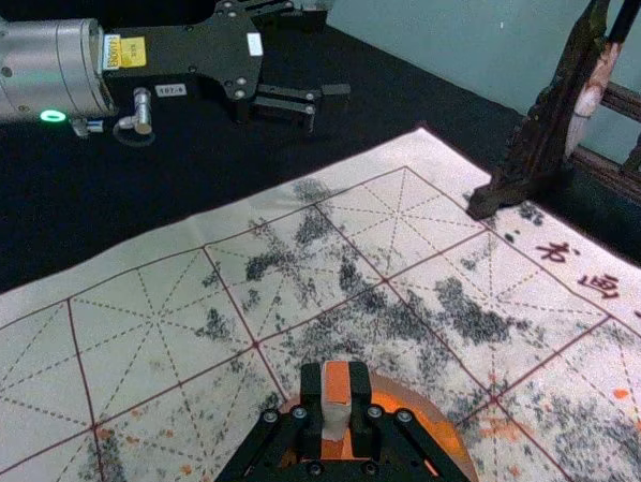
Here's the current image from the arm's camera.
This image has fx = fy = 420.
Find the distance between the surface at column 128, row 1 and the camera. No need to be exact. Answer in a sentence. The distance between the lens and the surface at column 128, row 1 is 722 mm.
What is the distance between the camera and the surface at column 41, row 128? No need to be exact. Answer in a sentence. The scene depth at the surface at column 41, row 128 is 458 mm.
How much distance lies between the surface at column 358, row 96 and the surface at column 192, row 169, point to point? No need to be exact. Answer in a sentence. The surface at column 358, row 96 and the surface at column 192, row 169 are 214 mm apart.
